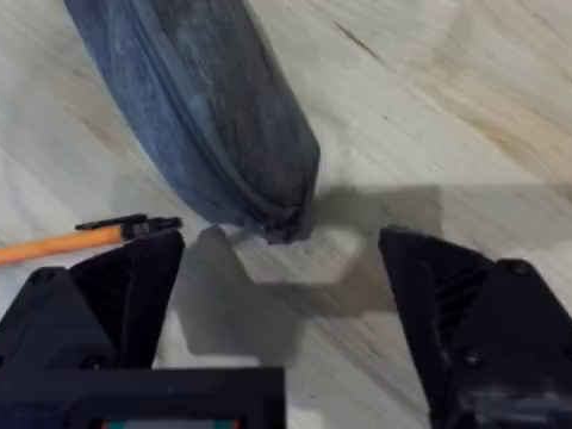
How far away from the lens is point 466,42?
0.23 metres

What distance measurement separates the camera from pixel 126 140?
258 millimetres

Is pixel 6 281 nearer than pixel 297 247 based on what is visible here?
No

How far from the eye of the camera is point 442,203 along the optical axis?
0.758 ft

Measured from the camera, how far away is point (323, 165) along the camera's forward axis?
0.24 metres

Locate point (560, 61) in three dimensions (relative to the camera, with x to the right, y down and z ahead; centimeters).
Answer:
(13.9, -7.7, 22.1)

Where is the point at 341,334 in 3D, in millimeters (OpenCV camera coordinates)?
(30, 66, 241)

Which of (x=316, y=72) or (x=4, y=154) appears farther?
(x=4, y=154)

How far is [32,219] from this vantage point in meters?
0.27

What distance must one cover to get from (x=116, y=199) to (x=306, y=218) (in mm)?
115

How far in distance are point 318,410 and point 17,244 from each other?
206 millimetres

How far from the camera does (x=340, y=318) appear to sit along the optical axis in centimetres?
24.1

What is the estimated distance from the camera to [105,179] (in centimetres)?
26.0

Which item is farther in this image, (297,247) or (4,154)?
(4,154)

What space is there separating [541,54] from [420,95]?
62 millimetres

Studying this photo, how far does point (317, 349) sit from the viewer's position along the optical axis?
24.3 cm

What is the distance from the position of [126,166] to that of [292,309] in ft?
0.42

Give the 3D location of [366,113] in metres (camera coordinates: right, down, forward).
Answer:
(0.043, -0.055, 0.236)

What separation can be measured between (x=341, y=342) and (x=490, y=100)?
15.1 cm

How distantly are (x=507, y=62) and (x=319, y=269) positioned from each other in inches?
5.73

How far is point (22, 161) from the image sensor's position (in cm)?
26.8
